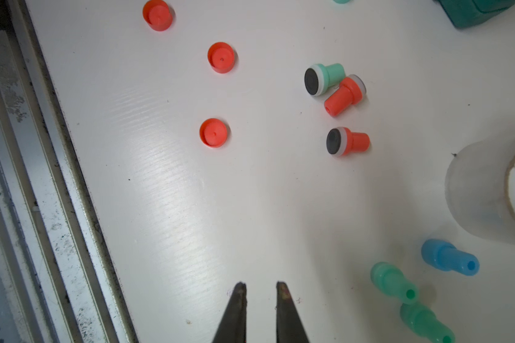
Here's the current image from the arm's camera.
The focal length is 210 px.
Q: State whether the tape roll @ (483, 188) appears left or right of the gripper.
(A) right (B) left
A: A
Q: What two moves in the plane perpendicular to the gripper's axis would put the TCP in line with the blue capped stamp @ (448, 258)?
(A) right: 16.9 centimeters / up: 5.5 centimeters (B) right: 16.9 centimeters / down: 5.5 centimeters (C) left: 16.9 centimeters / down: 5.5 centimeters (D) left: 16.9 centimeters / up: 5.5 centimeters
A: B
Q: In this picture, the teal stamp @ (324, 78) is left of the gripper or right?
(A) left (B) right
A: B
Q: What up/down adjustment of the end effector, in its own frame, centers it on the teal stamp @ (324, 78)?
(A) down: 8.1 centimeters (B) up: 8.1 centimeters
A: B
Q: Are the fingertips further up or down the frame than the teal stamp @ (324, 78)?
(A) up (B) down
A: B
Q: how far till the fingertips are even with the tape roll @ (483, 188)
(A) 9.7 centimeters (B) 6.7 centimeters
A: A
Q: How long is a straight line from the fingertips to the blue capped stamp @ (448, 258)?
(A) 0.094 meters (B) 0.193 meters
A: B
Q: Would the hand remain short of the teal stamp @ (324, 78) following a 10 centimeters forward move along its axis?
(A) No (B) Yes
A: B
